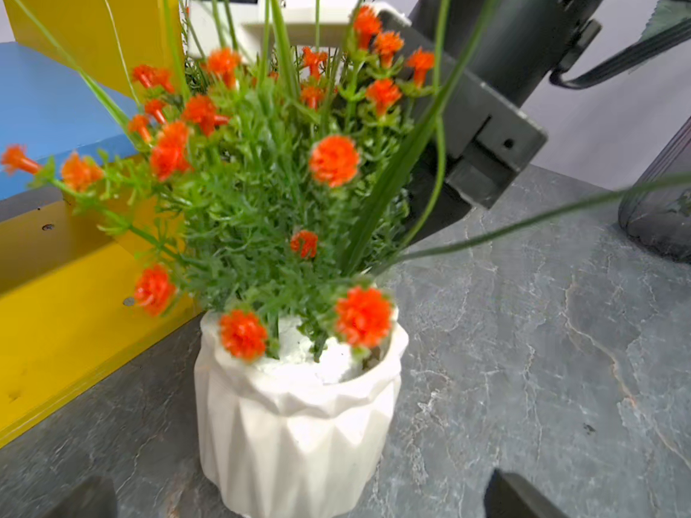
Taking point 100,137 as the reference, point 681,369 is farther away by 6in.
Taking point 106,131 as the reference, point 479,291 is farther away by 7in.
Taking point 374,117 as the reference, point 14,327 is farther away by 5in.
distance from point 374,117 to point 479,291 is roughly 11in
